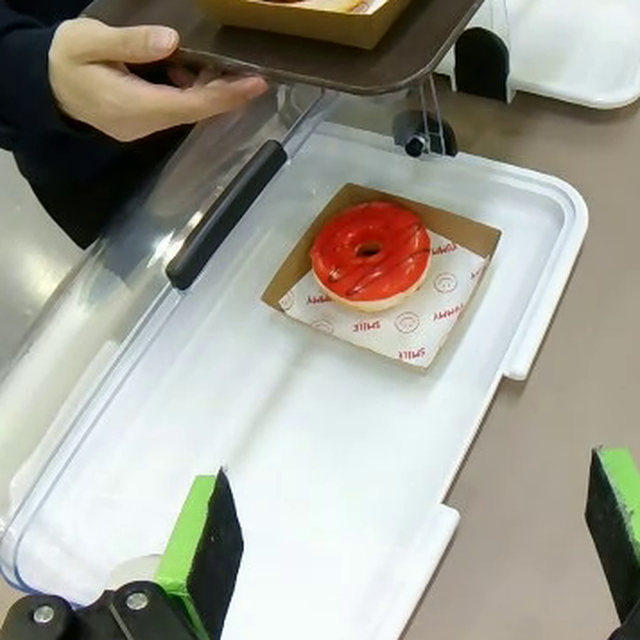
Down or up in the picture: which way must the red donut go to end up at the white tray @ <343, 443>?
Answer:
down
I need to know whether the red donut is narrow enough for fingers that open to 0.04 metres. Is it?
Answer:
No.
